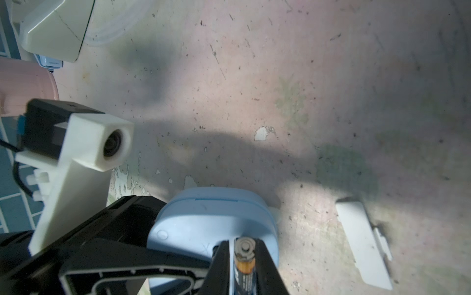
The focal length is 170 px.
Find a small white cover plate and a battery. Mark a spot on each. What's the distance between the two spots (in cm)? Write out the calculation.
Small white cover plate: pixel (362, 240), depth ≈ 11.1 cm
Battery: pixel (244, 257), depth ≈ 7.6 cm
Offset in the image plane ≈ 8.1 cm
Depth offset = 11.1 - 7.6 = 3.5 cm
Distance = sqrt(offset in the image plane^2 + depth offset^2) = sqrt(8.1^2 + 3.5^2) = 8.8 cm
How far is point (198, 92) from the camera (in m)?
0.15
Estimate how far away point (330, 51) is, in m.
0.10
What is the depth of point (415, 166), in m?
0.09
